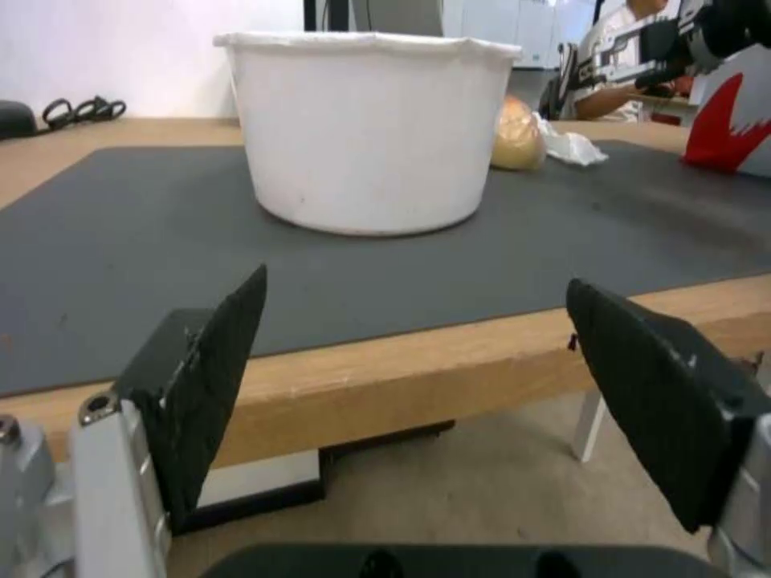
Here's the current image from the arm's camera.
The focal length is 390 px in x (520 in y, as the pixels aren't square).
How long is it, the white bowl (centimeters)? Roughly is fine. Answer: About 18 cm.
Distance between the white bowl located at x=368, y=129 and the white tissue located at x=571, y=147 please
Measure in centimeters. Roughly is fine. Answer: About 38 cm.
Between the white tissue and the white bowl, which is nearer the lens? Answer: The white bowl.
